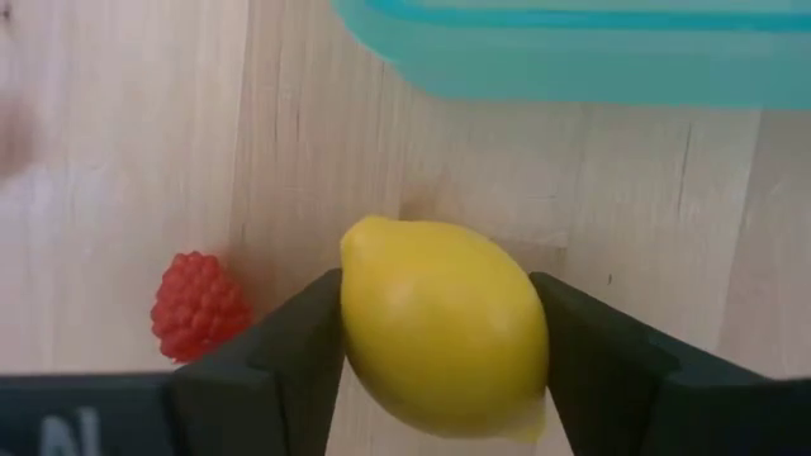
Q: How much should the end effector move right or left, up or down, and forward or back to get to the tupperware seen at 711,52 in metres? Return JSON. Count right and up and forward as positive.
A: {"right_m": 0.073, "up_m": 0.061, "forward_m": 0.025}
Q: Which way, and how far, should the hand shift sideways to be centered on the raspberry seen at 200,310 in metres? Return JSON. Positive means right.
A: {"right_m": -0.061}
Q: fingertips—the yellow lemon seen at 444,310 distance in metres? Return JSON.
A: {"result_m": 0.031}
